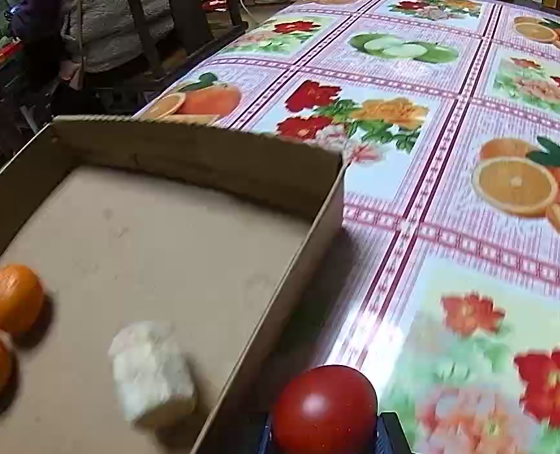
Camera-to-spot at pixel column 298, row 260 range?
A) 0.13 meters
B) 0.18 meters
A
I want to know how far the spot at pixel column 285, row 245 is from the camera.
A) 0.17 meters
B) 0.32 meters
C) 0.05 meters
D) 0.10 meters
A
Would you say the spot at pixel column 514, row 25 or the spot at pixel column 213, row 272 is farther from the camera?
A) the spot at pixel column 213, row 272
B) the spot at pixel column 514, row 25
B
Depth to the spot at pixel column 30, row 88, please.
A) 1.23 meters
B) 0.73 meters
A
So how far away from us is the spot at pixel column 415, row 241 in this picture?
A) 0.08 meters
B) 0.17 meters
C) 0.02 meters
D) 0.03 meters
B
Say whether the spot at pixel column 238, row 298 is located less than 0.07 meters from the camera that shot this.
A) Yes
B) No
B
